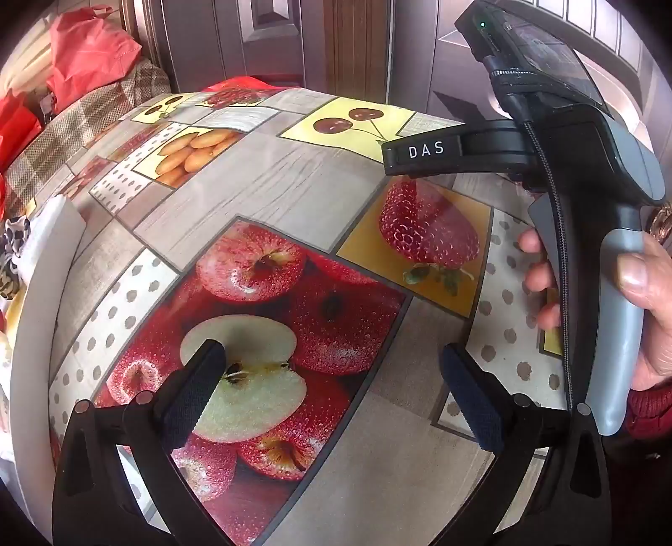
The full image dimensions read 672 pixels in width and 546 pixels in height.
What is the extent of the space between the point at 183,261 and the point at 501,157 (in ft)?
0.577

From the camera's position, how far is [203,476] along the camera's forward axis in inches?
3.05

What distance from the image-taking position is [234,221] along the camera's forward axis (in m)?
0.159

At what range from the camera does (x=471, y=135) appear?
8.7 cm

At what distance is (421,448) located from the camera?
8.6cm

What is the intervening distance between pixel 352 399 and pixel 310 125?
247 millimetres

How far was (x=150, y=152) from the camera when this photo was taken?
237 millimetres

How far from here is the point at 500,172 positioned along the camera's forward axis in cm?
8.6

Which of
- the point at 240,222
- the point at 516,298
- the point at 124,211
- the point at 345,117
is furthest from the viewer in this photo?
the point at 345,117

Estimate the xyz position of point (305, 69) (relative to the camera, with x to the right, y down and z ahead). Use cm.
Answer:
(-6.5, -50.8, 48.7)

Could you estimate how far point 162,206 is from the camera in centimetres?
17.5

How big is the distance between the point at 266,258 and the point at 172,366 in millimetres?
78

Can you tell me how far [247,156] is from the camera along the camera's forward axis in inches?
8.10

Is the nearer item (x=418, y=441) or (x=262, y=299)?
(x=418, y=441)

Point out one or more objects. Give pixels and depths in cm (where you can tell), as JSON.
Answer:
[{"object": "plaid sofa", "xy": [84, 118]}, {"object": "red bag", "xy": [88, 55]}, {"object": "black-and-white patterned soft cloth", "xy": [15, 240]}, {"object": "fruit-print tablecloth", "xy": [294, 177], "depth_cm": 18.3}]

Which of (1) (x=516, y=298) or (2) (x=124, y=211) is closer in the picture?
(1) (x=516, y=298)

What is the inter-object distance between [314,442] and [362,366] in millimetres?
40

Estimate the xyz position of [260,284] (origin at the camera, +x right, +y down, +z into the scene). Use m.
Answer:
(-0.038, 0.005, 0.132)
